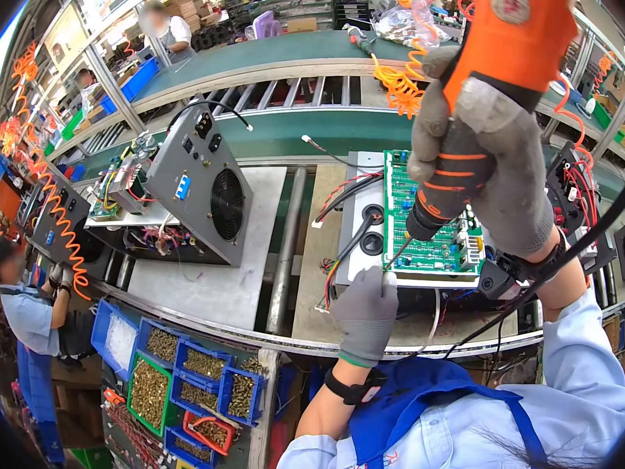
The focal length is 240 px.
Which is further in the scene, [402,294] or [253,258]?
[253,258]

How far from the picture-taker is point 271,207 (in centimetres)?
81.2

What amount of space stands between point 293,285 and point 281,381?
1.092ft

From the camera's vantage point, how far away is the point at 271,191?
0.84 m

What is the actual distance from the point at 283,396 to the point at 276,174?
2.579 ft

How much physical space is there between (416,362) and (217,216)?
0.58 m

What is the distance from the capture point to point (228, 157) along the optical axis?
0.61m

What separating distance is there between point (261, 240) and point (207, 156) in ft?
1.06

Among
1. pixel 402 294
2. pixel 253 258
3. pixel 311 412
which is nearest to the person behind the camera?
pixel 311 412

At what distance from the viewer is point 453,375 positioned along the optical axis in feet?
1.16

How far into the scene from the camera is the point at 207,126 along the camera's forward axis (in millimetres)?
492

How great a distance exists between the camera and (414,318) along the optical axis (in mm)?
574

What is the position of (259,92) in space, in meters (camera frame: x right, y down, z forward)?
(-0.437, -1.148, 1.670)

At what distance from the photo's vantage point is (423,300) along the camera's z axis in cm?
59.5

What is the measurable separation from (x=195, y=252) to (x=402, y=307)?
67.7cm

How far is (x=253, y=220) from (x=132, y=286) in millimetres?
585

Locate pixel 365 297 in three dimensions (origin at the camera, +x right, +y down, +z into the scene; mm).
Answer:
(67, 81, 295)

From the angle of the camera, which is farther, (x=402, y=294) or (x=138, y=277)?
(x=138, y=277)

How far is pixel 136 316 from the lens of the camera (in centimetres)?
64.7

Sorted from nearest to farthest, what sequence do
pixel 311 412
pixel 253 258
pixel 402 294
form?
pixel 311 412
pixel 402 294
pixel 253 258

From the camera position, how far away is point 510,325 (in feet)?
1.62

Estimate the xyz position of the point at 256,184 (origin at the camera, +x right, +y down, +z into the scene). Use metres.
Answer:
(-0.205, -0.180, 0.847)

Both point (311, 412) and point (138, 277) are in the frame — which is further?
point (138, 277)
